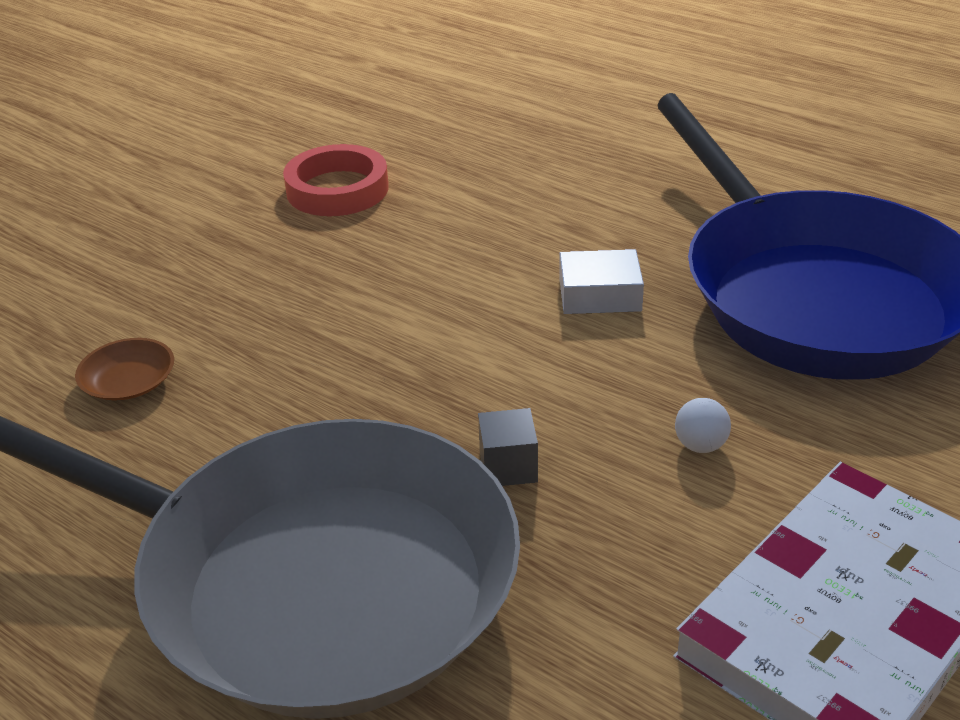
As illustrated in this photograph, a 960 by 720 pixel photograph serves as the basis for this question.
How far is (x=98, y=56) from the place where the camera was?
57.38 inches

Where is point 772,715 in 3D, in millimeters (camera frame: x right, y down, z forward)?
(169, 205, 675)

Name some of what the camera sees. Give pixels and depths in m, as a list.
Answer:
- bowl [125, 368]: 0.950 m
- cube [509, 445]: 0.811 m

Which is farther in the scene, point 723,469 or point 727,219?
point 727,219

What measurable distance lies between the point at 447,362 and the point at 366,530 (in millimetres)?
195

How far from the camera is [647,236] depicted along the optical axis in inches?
42.80

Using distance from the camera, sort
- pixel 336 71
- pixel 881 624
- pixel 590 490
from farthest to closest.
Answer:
pixel 336 71 → pixel 590 490 → pixel 881 624

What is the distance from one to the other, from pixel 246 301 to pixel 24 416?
21.1cm

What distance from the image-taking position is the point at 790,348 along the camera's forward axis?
2.918ft

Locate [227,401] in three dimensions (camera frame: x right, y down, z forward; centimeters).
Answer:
(-19.8, 3.3, 91.9)

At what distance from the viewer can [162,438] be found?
887 millimetres

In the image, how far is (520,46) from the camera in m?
1.438

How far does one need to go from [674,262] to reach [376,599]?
1.492ft

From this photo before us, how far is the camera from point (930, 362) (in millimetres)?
927

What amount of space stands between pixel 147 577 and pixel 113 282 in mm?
409

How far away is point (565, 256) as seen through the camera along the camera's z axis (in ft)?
3.322

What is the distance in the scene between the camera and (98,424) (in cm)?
90.2
